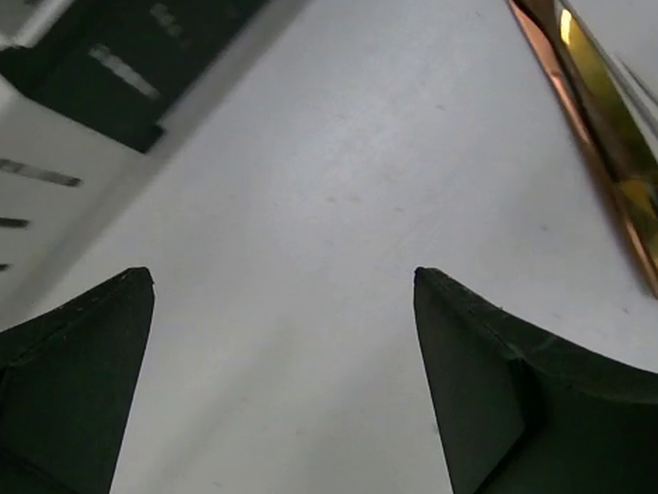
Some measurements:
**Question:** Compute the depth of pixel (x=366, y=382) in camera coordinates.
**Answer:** 32.1 centimetres

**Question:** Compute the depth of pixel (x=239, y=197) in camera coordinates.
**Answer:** 32.6 centimetres

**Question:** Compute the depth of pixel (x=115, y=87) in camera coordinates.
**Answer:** 24.8 centimetres

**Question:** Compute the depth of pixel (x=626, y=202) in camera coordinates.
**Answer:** 31.1 centimetres

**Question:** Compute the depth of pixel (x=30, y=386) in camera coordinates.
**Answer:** 8.3 centimetres

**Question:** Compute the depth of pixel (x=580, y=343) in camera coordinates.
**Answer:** 31.6 centimetres

